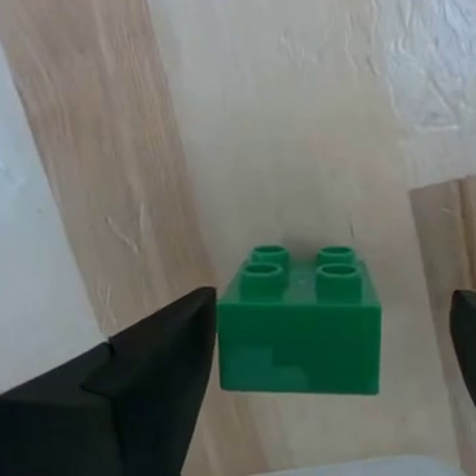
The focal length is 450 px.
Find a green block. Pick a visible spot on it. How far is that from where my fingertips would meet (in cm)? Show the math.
Where the fingertips would meet: pixel (336, 306), depth ≈ 10.9 cm
Green block: pixel (297, 308), depth ≈ 8.6 cm
Ahead = object depth - fingertip depth = 8.6 - 10.9 = -2.3 cm
Right of the fingertips ≈ -1.0 cm
Down from the fingertips ≈ -0.3 cm
Straight-line distance = √(ahead² + right² + down²) = √((-2.3)² + (-1.0)² + (-0.3)²) = 2.5 cm
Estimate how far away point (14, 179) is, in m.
0.118
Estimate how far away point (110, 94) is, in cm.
11.2
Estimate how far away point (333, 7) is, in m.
0.104
